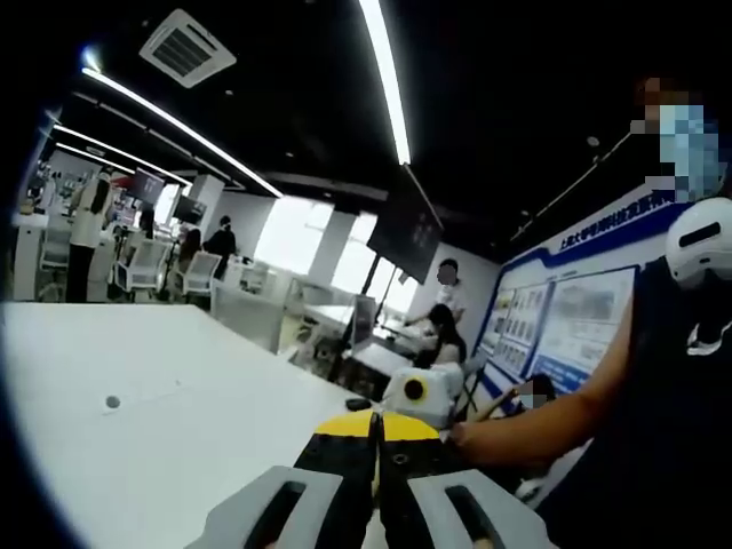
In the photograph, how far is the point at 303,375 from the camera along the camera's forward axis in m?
0.834

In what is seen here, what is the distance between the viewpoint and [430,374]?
247 millimetres

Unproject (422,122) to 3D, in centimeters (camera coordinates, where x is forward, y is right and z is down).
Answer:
(201.1, 45.9, -183.2)

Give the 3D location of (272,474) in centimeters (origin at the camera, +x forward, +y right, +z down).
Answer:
(5.2, -3.1, 5.1)

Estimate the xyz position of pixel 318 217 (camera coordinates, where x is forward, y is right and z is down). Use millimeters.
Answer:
(5115, -1348, -1809)

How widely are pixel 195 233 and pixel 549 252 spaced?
4.467 meters

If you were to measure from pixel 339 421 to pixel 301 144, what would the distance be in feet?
13.296

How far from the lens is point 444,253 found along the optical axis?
4.600 metres

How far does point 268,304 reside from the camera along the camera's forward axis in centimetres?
108.7

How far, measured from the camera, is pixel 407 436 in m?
0.080

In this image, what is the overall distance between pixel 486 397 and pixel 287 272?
4507mm

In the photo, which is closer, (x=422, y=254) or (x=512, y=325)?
(x=422, y=254)

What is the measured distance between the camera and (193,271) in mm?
2244

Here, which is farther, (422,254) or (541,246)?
(541,246)

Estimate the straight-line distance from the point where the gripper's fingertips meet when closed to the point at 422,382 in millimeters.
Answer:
132

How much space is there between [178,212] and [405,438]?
376.6 centimetres

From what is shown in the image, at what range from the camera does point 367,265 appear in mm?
4902

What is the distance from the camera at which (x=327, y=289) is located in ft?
14.933

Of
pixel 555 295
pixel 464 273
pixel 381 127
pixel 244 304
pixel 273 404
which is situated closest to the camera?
pixel 273 404

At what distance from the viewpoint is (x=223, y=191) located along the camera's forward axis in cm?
543.8

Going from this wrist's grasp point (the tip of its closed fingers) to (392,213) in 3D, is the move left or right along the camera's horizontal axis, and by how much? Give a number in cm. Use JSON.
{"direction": "right", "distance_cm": 5.4}

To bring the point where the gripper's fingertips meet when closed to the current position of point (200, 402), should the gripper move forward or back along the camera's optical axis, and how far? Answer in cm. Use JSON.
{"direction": "forward", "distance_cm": 29.9}

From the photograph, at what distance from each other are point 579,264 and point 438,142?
6.447 ft

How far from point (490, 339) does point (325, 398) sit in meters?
3.411

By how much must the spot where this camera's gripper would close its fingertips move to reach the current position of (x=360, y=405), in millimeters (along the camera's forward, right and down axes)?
(612, -55, 298)

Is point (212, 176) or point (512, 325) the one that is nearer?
point (512, 325)

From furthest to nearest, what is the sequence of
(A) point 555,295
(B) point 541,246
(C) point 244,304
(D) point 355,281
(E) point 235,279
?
1. (D) point 355,281
2. (E) point 235,279
3. (B) point 541,246
4. (A) point 555,295
5. (C) point 244,304
